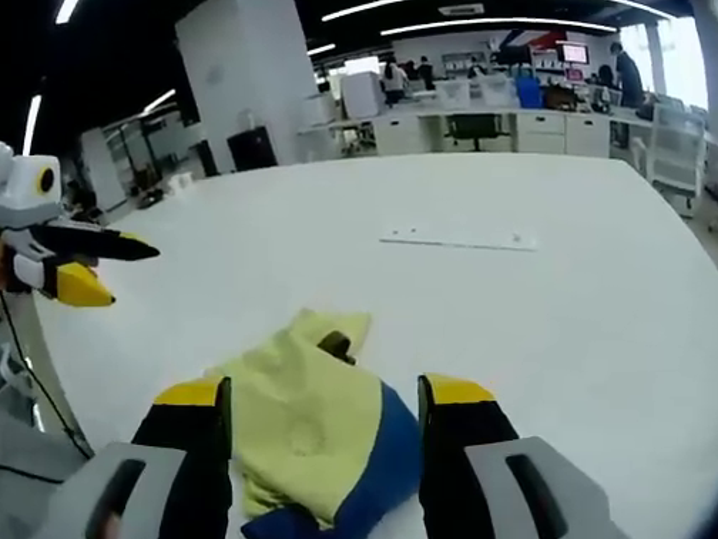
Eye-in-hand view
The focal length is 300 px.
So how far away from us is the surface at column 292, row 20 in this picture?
About 255cm
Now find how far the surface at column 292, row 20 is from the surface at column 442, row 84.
About 211cm
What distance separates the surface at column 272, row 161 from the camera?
About 271cm
